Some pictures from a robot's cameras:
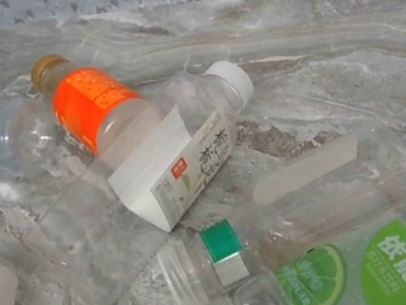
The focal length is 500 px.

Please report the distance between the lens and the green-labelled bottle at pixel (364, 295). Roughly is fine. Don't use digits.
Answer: Twenty-four centimetres
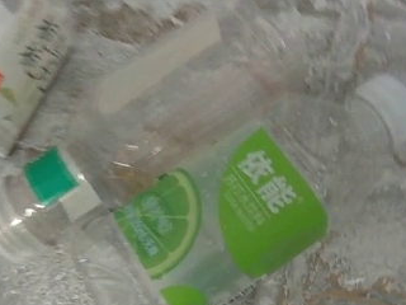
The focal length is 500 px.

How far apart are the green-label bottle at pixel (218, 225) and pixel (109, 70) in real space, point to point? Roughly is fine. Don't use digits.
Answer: Fourteen centimetres
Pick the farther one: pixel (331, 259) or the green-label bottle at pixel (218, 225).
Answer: Pixel (331, 259)
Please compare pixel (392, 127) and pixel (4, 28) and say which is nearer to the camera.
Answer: Pixel (392, 127)
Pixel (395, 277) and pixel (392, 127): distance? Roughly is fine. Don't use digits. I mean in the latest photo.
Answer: Seven centimetres
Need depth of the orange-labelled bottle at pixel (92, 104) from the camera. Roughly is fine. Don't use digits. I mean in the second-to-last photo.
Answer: Thirty-seven centimetres
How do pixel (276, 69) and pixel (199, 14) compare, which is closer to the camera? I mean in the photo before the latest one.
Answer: Pixel (276, 69)
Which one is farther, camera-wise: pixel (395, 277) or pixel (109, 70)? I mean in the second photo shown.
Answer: Pixel (109, 70)
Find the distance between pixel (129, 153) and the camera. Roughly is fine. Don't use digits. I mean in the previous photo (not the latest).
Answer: Thirty-three centimetres
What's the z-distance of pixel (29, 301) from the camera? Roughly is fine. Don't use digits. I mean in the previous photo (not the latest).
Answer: Thirty-four centimetres
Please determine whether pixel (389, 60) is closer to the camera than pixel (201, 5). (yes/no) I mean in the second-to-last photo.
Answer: Yes
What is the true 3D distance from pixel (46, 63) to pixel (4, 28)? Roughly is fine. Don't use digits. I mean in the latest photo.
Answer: Four centimetres
